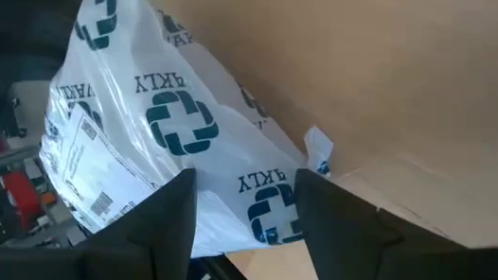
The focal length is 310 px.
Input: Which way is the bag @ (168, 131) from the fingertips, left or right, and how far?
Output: Left: 3 centimetres
